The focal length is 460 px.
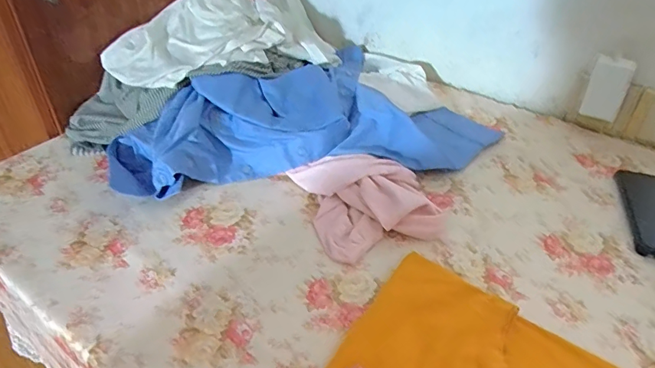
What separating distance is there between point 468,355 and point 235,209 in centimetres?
31.1

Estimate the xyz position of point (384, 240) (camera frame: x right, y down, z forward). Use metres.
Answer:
(0.064, 0.064, 0.522)

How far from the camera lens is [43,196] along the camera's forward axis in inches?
22.72

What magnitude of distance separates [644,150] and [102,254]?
75.5 centimetres

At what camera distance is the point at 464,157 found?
65.5cm

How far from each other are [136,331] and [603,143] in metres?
0.69

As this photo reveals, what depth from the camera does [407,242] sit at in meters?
0.53

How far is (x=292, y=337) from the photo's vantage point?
427mm

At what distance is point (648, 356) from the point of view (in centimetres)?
42.2

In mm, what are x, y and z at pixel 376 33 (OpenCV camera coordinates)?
(93, -289, 887)

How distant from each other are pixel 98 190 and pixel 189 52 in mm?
249

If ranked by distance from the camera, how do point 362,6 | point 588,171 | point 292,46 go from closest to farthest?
point 588,171, point 292,46, point 362,6

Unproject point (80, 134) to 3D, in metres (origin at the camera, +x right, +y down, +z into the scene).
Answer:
(-0.355, -0.072, 0.664)

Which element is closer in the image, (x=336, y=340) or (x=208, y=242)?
(x=336, y=340)

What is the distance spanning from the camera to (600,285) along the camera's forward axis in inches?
19.07

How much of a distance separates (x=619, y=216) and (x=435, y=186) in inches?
8.78

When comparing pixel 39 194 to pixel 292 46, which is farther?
pixel 292 46

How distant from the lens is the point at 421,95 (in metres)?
0.77

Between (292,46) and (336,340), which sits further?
(292,46)

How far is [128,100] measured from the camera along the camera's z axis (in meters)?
0.68

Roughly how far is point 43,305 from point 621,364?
0.55m

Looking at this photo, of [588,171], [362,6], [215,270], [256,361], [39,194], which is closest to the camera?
[256,361]

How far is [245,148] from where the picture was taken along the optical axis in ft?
2.08
